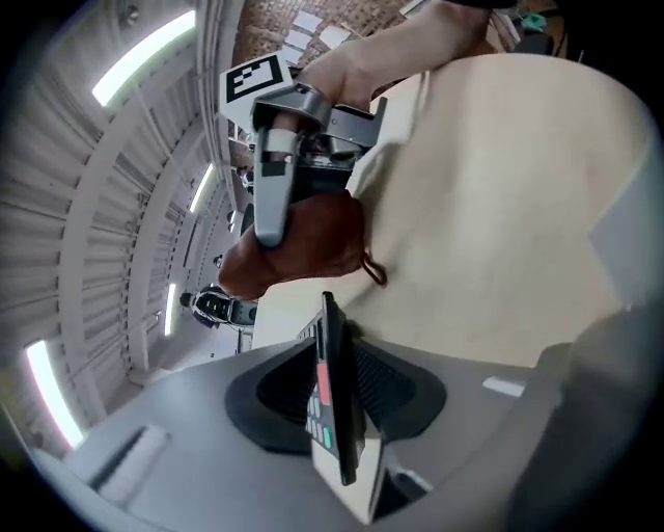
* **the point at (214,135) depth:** 237.5 cm.
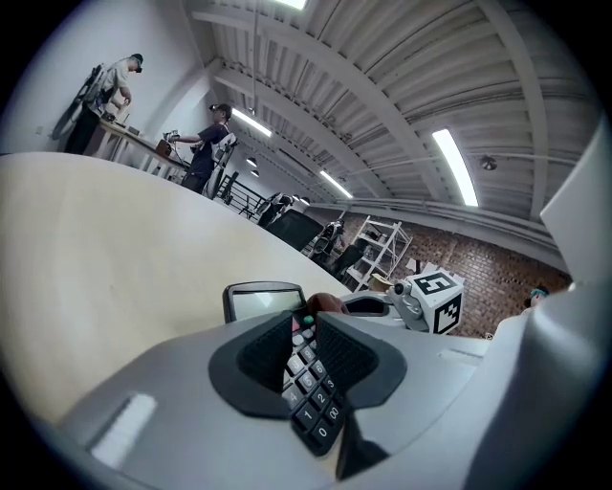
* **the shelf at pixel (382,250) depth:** 250.7 cm.
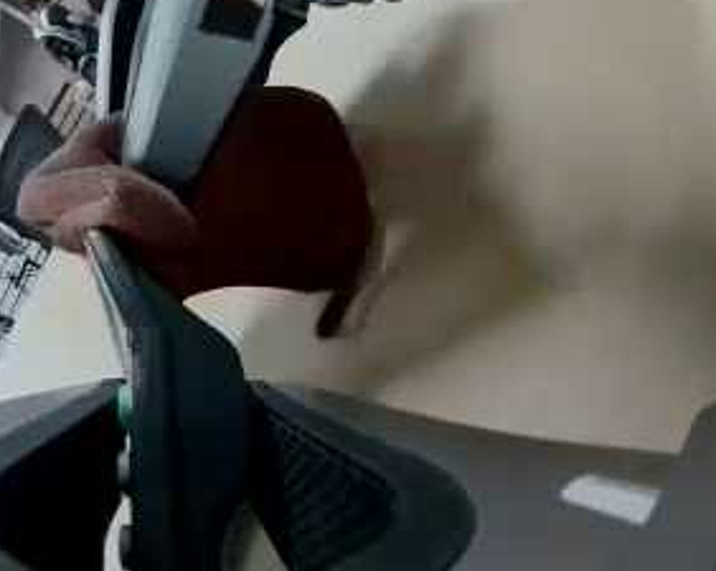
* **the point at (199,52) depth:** 9.0 cm.
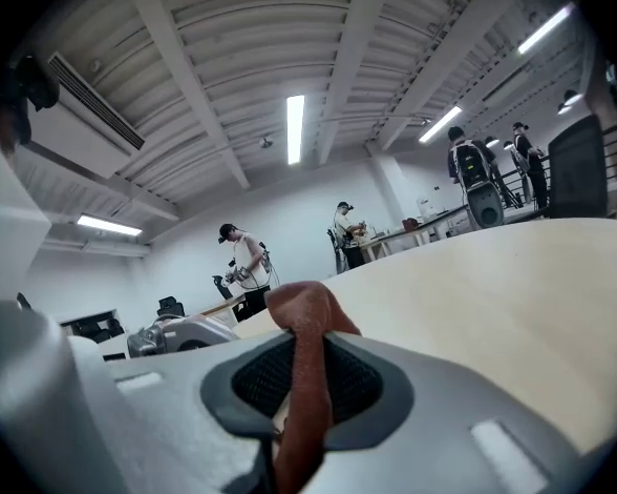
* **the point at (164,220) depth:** 301.6 cm.
